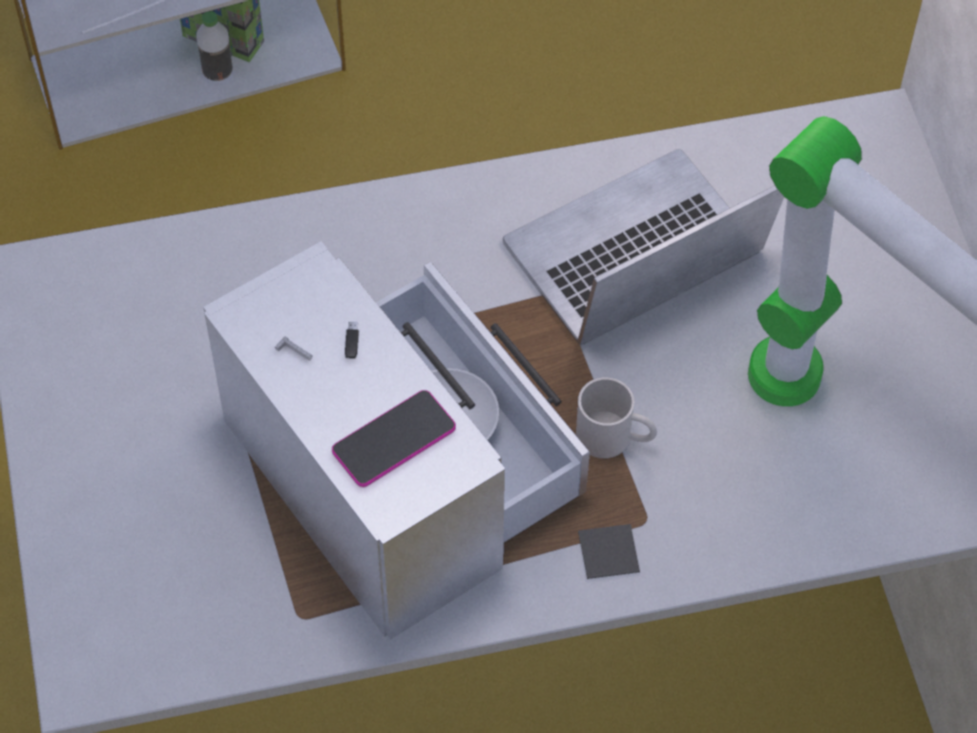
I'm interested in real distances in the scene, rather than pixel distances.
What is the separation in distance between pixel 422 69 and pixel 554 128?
1.011 ft

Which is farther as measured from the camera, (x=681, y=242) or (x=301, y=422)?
(x=681, y=242)

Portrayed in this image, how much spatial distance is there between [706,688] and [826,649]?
22.6cm

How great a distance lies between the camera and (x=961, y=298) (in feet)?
8.699

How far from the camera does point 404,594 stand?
2826 millimetres

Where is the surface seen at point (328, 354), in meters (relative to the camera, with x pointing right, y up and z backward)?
(-0.199, 0.015, -2.817)

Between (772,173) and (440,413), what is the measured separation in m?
0.498

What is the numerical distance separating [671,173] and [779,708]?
107.6cm

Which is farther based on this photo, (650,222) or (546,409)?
(650,222)

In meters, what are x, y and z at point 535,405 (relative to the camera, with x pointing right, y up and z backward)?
(0.062, -0.051, -2.961)

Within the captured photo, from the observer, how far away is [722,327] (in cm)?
316.2

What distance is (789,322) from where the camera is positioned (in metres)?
2.930

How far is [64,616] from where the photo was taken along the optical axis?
292.3 centimetres

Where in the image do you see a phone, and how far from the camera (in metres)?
(393, 438), 2.745 metres

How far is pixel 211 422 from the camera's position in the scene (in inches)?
121.15

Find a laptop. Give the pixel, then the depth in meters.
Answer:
[631,230], 3.232 meters

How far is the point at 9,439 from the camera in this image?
120.53 inches

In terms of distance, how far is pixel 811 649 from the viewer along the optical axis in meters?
3.936

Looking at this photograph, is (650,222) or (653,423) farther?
(650,222)
